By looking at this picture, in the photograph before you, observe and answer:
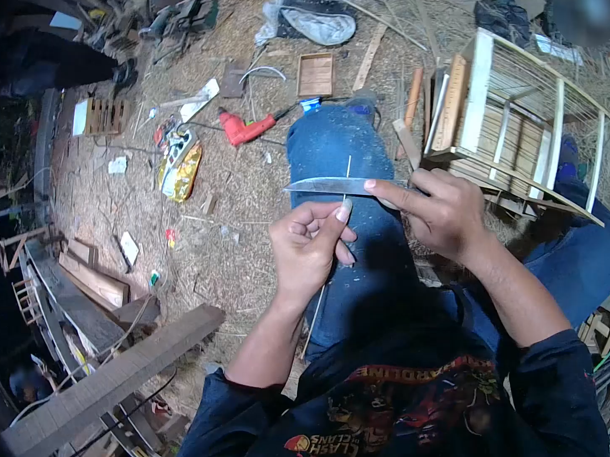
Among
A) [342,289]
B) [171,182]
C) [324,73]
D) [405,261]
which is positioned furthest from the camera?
[171,182]

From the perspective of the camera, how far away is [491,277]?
0.239 metres

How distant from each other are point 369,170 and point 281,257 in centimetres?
14.0

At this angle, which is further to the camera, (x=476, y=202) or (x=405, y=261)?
(x=405, y=261)

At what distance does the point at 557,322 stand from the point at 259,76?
104.3 cm

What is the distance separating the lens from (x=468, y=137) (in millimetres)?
273

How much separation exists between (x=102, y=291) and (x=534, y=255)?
6.691 feet

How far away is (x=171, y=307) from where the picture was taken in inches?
44.48

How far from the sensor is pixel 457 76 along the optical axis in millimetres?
336

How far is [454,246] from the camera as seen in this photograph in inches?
9.60

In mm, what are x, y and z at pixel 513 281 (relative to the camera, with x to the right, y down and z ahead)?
(245, 64, 229)

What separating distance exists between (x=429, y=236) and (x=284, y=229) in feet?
0.513

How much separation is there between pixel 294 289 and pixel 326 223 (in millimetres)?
81

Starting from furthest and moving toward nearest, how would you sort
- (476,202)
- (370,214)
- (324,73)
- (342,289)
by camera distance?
1. (324,73)
2. (342,289)
3. (370,214)
4. (476,202)

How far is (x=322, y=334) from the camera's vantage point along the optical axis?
1.379ft

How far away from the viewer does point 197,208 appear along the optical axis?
39.93 inches

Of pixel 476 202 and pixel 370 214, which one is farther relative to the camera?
pixel 370 214

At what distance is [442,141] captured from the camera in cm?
36.9

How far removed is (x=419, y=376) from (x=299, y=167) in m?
0.309

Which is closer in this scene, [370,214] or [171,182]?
[370,214]

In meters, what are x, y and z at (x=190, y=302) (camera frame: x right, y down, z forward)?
(-0.543, 0.341, 1.090)

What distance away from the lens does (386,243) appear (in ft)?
1.107

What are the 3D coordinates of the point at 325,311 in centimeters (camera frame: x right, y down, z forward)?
(2.9, 12.8, 38.3)
